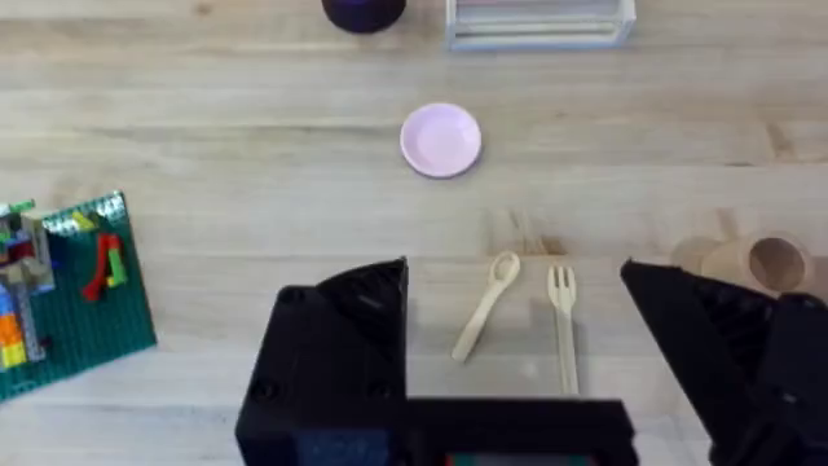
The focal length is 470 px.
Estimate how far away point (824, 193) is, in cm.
44.6
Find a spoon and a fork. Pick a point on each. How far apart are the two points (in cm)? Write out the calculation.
Spoon: at (505, 269), depth: about 43.5 cm
Fork: at (562, 286), depth: about 43.2 cm
Gap across the image: about 5.4 cm
Depth gap = 43.5 - 43.2 = 0.3 cm
Straight-line distance = sqrt(gap across the image^2 + depth gap^2) = sqrt(5.4^2 + 0.3^2) = 5.4 cm
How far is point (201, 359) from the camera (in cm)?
42.7
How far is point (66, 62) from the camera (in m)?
0.515
